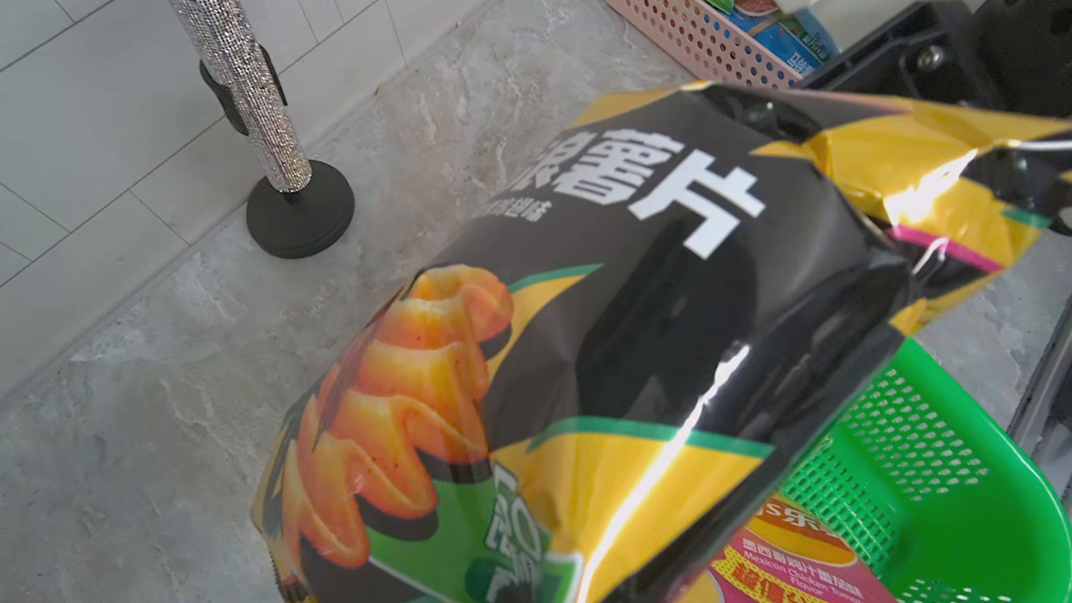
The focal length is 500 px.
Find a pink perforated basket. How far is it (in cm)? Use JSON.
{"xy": [669, 13], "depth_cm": 57.3}
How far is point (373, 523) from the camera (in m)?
0.098
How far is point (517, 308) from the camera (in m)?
0.097
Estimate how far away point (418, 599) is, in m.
0.091
